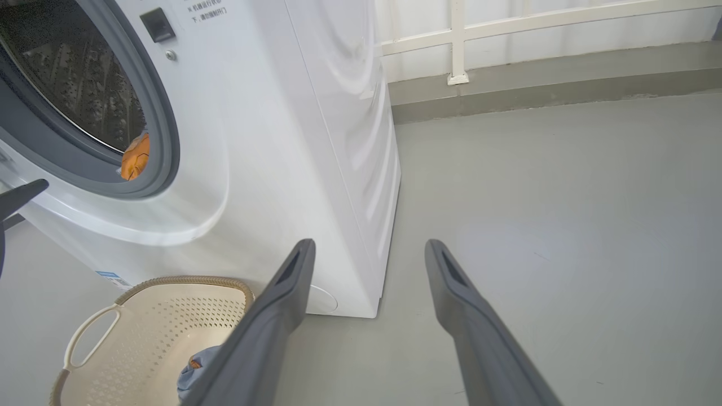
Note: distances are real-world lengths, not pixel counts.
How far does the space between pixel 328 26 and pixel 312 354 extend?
447mm

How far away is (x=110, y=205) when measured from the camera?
38.9 cm

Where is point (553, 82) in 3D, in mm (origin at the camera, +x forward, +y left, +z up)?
(805, -555, 355)

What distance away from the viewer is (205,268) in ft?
1.396

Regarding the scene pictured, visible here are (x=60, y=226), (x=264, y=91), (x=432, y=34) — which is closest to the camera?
(x=264, y=91)

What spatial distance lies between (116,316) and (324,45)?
1.698 feet

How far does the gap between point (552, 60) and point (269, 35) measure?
108.6 centimetres

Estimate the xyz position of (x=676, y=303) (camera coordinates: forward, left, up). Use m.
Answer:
(0.365, -0.432, -0.138)

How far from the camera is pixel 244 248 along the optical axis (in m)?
0.365

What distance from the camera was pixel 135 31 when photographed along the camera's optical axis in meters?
0.213

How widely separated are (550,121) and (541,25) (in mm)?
284

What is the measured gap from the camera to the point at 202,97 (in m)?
0.239

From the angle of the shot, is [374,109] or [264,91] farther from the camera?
[374,109]

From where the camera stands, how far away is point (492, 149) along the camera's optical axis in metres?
0.740

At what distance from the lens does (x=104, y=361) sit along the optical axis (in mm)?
404

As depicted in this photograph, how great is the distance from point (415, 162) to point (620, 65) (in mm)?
691

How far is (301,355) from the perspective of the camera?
44.0 centimetres

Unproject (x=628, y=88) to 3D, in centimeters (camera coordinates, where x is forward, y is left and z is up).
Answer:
(75.7, -74.5, 32.4)

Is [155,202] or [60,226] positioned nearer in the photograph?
[155,202]

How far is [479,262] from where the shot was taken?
49.2 cm

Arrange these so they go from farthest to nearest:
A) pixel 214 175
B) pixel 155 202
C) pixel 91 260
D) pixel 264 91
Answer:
pixel 91 260 > pixel 155 202 > pixel 214 175 > pixel 264 91

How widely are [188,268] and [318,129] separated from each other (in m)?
0.339

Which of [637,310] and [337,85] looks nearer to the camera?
[337,85]
